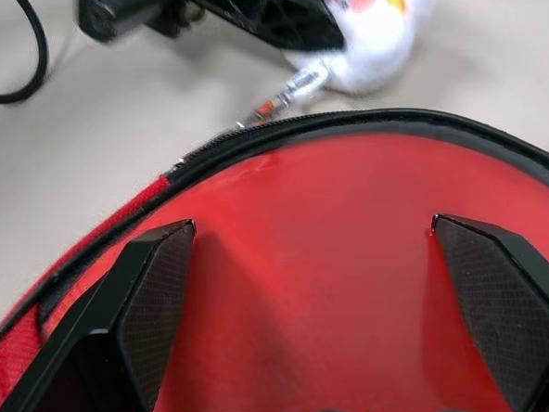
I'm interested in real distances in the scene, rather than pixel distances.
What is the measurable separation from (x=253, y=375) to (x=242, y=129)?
0.079 meters

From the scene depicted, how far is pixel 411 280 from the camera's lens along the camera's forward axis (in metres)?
0.095

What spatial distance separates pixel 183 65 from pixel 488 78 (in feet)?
0.487

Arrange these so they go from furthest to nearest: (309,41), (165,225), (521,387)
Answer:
(309,41) > (165,225) > (521,387)

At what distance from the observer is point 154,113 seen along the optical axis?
0.170 metres

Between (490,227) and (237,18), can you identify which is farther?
(237,18)

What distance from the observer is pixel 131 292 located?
2.57 inches

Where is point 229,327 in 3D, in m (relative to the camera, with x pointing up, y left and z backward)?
(-0.030, 0.011, -0.091)

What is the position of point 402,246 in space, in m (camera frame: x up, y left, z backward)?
(-0.011, -0.035, -0.101)

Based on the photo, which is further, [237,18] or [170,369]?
[237,18]

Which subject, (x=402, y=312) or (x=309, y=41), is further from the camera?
(x=309, y=41)

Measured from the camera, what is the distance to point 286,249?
0.102 metres

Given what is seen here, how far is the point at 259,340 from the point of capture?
89mm

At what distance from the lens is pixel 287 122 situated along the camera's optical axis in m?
0.129

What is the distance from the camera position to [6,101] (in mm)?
178

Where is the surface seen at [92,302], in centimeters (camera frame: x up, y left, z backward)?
(-1.7, 3.2, -6.4)

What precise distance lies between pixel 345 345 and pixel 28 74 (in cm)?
20.0

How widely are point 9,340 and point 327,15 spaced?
14.2 centimetres

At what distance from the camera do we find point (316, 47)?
14.2 centimetres

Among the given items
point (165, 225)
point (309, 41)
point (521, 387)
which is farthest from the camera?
point (309, 41)

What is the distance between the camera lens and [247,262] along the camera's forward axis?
10.0cm

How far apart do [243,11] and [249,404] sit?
0.126 m

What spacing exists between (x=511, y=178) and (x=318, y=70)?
8.2 cm
